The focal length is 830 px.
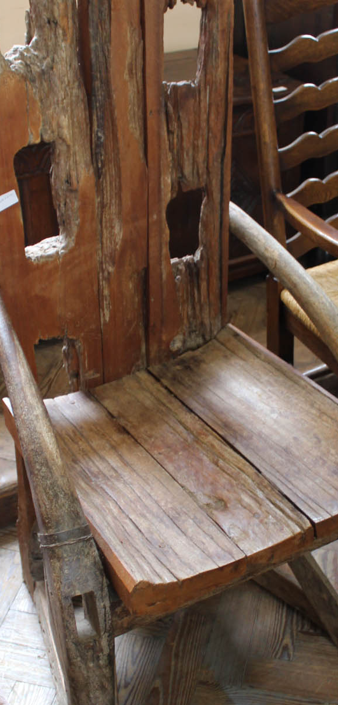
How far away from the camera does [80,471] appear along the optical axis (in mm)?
1283

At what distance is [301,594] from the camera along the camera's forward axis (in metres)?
1.64

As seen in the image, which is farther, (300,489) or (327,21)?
(327,21)

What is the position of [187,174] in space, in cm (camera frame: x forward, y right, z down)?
(145, 3, -31)

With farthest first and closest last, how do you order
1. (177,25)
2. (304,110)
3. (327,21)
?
(177,25), (327,21), (304,110)

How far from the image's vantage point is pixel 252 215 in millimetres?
2575

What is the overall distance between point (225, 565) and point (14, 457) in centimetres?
104

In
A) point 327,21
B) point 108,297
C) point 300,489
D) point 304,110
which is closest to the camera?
point 300,489

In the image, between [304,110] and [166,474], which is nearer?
[166,474]

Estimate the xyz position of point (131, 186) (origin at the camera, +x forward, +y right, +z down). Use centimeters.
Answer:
(139, -6, -28)

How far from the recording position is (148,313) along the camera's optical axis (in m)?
1.50

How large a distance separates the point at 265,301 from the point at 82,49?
1.52 m

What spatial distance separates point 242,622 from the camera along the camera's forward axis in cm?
166

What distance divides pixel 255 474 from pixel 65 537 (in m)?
0.34

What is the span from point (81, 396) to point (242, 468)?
349 millimetres

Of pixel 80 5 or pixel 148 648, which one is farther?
pixel 148 648

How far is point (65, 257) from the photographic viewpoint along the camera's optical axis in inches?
54.1

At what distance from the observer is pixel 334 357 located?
60.3 inches

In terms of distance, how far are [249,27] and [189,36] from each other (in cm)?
120

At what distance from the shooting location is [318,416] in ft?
4.49

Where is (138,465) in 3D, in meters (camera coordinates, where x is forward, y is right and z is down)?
(1.30, -0.05, 0.18)

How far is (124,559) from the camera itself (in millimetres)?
1105

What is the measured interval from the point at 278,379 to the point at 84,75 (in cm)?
61
